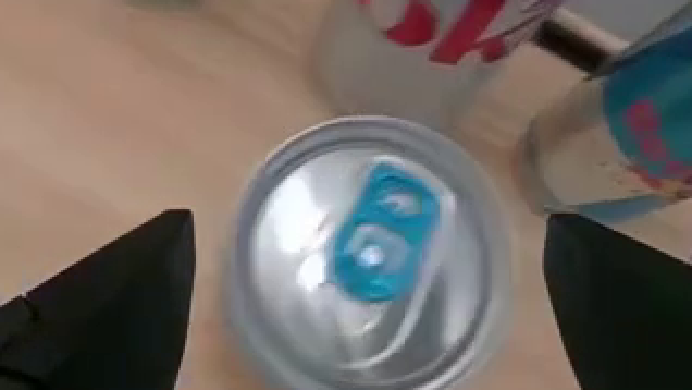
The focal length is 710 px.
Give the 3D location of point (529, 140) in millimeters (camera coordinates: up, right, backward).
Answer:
(22, 71, -279)

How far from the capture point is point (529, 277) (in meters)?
0.28

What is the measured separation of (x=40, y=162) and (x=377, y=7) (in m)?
0.14

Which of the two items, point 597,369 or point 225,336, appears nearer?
point 597,369

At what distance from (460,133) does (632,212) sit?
0.232 ft

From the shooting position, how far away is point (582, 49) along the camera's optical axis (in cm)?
33.5

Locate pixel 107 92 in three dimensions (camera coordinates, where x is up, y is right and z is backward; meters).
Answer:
(0.039, -0.091, -0.263)

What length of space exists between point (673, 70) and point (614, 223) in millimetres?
87

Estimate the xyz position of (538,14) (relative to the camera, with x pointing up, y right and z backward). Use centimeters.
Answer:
(4.9, 5.2, -19.2)

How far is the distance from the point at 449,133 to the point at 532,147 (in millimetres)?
32

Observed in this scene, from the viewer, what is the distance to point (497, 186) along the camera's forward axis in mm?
285

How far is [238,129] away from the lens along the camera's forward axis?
270 mm

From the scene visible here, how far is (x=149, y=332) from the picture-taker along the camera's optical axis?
0.09m

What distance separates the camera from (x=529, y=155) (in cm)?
27.8

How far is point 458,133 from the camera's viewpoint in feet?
0.94

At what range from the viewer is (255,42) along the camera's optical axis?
0.28 meters

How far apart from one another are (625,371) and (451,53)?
0.440 feet

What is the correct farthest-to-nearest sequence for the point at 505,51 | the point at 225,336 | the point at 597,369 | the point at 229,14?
1. the point at 229,14
2. the point at 225,336
3. the point at 505,51
4. the point at 597,369

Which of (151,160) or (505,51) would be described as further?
(151,160)

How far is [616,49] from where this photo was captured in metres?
0.34

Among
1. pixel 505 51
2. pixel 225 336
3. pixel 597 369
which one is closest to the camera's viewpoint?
pixel 597 369

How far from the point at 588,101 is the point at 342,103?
0.09m
